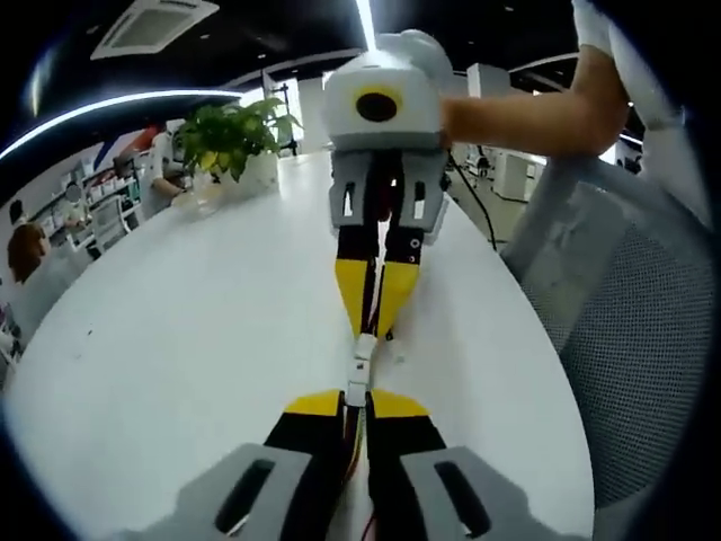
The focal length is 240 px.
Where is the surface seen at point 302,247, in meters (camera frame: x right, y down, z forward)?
(-0.077, -0.044, 0.322)

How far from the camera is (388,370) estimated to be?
0.522ft

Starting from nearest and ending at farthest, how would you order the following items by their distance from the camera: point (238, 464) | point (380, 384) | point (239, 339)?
1. point (238, 464)
2. point (380, 384)
3. point (239, 339)

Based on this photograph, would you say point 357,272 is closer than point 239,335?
Yes

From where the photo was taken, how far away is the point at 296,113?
4069 mm

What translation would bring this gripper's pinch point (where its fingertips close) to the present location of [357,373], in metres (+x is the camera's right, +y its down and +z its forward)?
(0.002, 0.004, 0.006)

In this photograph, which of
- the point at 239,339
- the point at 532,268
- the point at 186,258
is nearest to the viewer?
the point at 239,339

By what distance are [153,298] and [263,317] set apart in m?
0.211

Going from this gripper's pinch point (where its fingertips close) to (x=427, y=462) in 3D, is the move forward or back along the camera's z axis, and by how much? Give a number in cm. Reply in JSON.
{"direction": "back", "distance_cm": 7.5}

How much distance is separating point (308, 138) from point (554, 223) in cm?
526.4

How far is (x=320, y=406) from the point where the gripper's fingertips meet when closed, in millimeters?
38

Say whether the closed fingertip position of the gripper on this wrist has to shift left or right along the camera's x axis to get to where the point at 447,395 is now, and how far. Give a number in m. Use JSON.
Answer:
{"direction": "right", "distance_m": 0.062}

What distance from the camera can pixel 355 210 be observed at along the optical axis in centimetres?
15.1

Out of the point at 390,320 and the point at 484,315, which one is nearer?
the point at 390,320

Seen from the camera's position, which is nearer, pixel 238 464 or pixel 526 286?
pixel 238 464

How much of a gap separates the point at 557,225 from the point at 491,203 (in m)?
3.145

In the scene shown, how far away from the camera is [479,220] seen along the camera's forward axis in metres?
2.224

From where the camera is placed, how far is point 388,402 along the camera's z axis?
91 millimetres

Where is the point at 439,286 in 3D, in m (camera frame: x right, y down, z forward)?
(0.082, 0.007, 0.231)

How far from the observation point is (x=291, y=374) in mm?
160

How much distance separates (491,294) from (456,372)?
0.104 m

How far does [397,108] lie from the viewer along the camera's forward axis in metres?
0.110

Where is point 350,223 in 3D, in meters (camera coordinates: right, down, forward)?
(-0.005, -0.036, 0.150)

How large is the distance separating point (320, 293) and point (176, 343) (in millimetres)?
164

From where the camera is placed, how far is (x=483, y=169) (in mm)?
3544

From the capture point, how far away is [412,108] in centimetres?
10.8

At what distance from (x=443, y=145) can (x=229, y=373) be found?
0.236m
